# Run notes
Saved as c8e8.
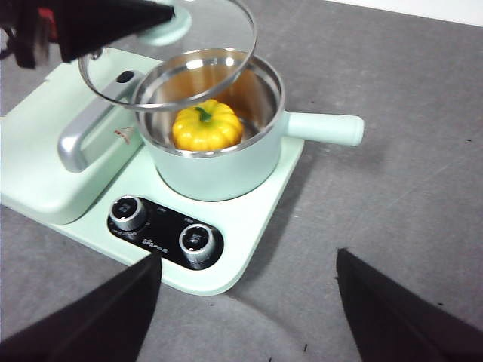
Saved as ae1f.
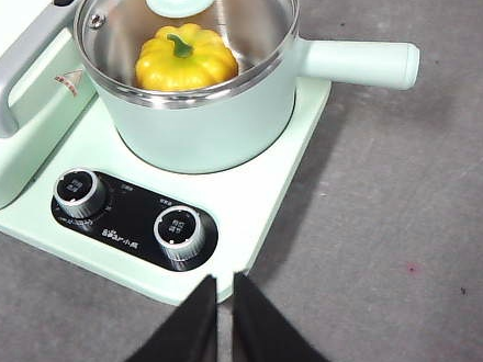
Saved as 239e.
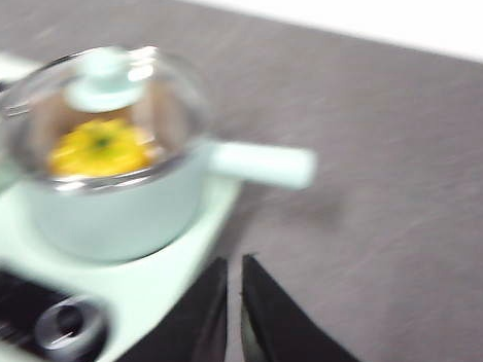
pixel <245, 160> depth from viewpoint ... 360mm.
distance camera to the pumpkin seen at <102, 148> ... 370mm.
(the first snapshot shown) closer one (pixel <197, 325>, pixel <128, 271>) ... Pixel <128, 271>.
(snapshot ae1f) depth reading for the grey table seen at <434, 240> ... 394mm.
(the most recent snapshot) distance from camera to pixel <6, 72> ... 461mm.
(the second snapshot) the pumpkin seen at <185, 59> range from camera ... 372mm.
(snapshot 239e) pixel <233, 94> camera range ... 607mm.
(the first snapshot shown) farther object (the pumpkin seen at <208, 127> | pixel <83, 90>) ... Pixel <83, 90>.
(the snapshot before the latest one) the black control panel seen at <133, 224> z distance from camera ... 356mm.
